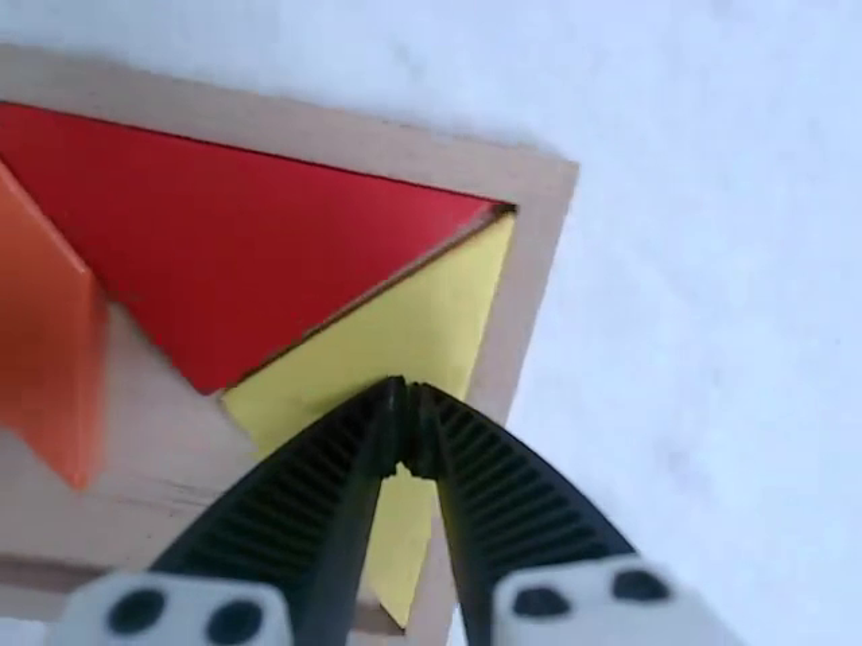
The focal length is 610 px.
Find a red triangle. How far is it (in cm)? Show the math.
Pixel: (232, 249)
Opposite edges: (197, 388), (245, 151)
Span in the image = √((245 − 197)² + (388 − 151)²) = 242 px
Actual span ≈ 4.6 cm
Distance = focal length × actual span ÷ span in the image = 610 × 4.6 ÷ 242 = 11.6 cm
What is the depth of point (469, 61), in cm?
11.0
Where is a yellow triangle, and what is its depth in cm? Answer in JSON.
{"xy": [420, 330], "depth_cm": 11.5}
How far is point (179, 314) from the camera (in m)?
0.114
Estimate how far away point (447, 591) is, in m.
0.136
